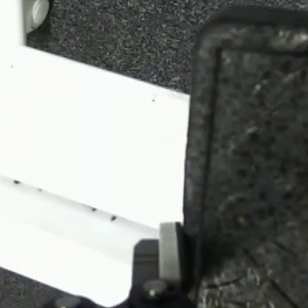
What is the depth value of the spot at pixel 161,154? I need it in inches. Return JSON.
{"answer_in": 7.6}
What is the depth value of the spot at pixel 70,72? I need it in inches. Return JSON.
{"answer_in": 7.3}
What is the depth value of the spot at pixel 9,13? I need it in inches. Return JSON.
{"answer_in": 40.4}
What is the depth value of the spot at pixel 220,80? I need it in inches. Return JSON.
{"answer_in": 5.3}
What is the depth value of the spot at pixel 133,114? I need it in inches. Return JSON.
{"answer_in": 7.4}
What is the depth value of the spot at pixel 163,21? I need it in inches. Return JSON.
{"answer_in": 40.6}
